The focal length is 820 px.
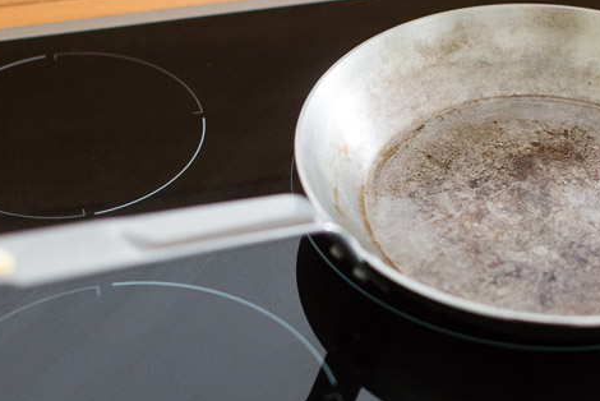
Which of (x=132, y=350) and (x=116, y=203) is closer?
(x=132, y=350)

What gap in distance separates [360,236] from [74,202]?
8.5 inches

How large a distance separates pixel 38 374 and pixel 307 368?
0.16 meters

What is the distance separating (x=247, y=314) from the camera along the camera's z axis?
53 centimetres

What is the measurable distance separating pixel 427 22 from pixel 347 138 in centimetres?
12

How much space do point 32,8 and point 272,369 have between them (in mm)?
459

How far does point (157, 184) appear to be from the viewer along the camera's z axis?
0.62 meters

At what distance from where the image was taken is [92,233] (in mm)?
544

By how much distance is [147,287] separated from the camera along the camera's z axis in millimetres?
547

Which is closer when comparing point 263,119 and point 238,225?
point 238,225

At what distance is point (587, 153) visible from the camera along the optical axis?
1.99ft

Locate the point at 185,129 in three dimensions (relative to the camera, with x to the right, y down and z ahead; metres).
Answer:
(-0.09, -0.06, 0.66)

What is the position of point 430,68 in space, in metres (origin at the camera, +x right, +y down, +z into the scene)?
(0.11, -0.11, 0.65)

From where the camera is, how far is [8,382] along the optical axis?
19.7 inches

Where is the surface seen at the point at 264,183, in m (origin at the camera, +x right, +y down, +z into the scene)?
(-0.03, -0.01, 0.62)

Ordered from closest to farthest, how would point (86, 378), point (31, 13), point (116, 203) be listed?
point (86, 378) < point (116, 203) < point (31, 13)

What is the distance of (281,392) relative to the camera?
483mm

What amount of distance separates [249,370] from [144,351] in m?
0.07

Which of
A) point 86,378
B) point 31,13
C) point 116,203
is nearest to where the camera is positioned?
point 86,378

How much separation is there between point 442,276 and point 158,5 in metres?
0.41

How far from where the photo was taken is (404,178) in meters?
0.60

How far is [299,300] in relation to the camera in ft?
1.74
